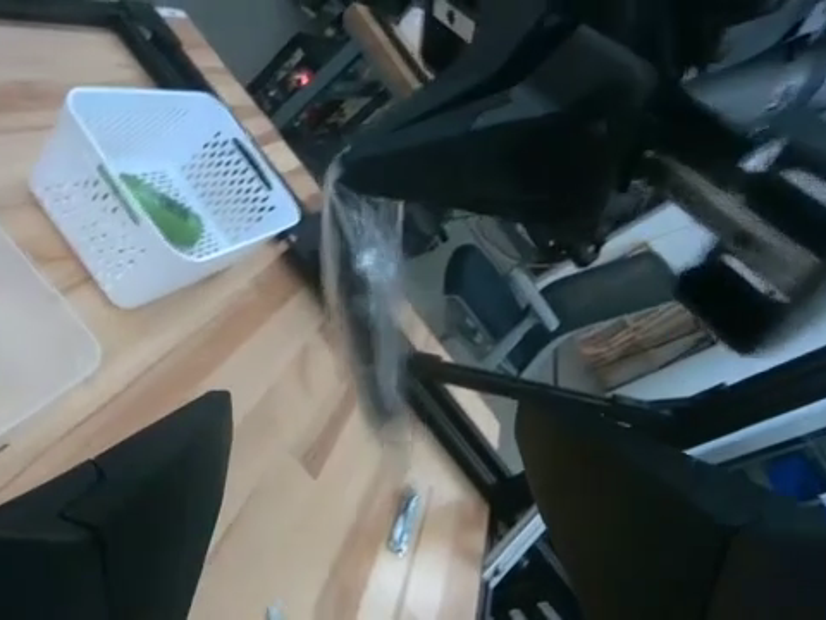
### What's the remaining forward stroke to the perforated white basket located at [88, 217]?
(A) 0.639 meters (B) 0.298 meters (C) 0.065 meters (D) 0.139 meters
B

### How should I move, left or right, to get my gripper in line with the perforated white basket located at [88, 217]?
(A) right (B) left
B

